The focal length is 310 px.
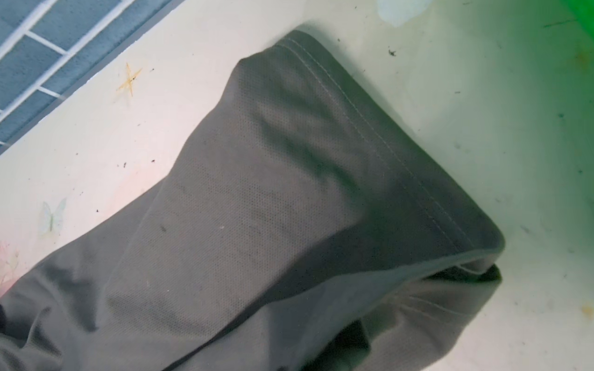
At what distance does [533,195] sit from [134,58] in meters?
0.32

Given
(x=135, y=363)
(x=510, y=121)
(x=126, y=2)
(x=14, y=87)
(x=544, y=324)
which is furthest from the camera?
(x=14, y=87)

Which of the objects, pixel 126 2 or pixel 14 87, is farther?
pixel 14 87

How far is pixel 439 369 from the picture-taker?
0.472 feet

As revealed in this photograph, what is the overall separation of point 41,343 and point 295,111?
24.8cm

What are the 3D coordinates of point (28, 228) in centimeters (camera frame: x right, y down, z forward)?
(-27.7, 4.2, 31.7)

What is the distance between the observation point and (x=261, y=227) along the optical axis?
0.17 m

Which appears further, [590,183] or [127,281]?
[127,281]

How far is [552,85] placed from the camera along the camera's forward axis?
150mm

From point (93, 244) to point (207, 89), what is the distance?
0.477 feet

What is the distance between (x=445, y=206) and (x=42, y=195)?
0.37 m

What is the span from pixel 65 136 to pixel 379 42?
1.027ft

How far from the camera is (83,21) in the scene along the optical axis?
308 millimetres

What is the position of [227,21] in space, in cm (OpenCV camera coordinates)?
(-5.4, -11.8, 25.0)

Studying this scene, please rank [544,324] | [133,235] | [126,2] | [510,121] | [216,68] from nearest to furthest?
[544,324] < [510,121] < [133,235] < [216,68] < [126,2]

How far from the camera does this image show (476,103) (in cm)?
16.2

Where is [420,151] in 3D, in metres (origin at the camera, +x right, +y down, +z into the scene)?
(0.063, -0.016, 0.162)

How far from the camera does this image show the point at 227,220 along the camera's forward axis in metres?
0.18

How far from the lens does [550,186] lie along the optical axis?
0.466ft

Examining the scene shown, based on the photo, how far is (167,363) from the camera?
18.0 cm

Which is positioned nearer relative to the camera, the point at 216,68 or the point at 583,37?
the point at 583,37

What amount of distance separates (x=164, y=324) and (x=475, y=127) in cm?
19.9

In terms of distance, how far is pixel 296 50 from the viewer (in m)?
0.19
